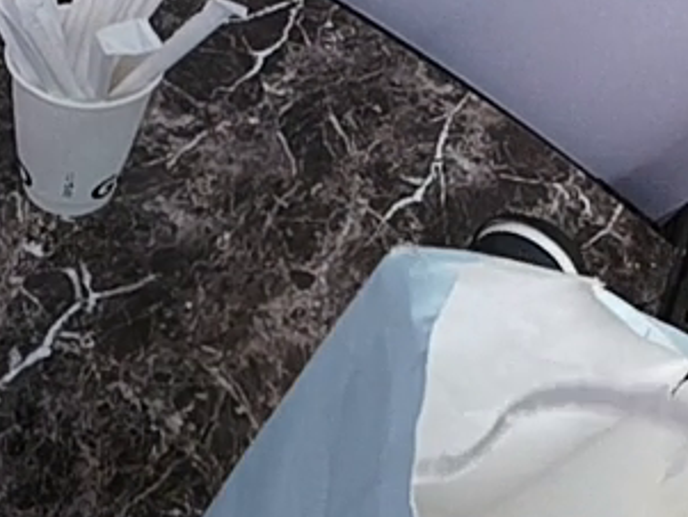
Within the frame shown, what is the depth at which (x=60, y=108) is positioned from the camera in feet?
1.247

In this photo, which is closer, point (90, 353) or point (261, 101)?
point (90, 353)

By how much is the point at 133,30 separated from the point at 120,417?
0.209m

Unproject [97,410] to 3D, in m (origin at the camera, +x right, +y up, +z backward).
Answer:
(-0.133, -0.081, -0.403)

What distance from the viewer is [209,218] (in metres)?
0.507

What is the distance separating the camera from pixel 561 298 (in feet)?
0.664

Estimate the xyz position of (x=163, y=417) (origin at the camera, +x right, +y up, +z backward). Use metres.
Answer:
(-0.099, -0.086, -0.414)

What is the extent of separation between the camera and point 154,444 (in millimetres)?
404

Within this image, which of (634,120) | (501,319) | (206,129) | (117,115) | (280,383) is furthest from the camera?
(634,120)

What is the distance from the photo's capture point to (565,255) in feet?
2.014

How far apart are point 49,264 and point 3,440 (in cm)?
11.5

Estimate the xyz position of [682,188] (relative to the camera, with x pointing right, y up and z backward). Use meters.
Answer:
(0.333, 0.076, -0.728)

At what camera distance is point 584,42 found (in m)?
0.693

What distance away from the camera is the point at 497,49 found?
29.16 inches

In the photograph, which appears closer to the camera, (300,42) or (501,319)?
(501,319)

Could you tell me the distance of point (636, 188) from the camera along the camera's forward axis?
75.4cm

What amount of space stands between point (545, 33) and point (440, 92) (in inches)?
5.07

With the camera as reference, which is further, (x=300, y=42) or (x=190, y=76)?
(x=300, y=42)

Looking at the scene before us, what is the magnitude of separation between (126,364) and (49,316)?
54 millimetres

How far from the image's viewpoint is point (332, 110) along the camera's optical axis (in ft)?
2.007

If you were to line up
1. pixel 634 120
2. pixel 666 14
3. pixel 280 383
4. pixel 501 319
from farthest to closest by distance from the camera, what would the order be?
pixel 634 120
pixel 666 14
pixel 280 383
pixel 501 319

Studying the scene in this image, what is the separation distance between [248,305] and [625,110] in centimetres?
43.8

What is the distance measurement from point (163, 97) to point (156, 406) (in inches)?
9.66
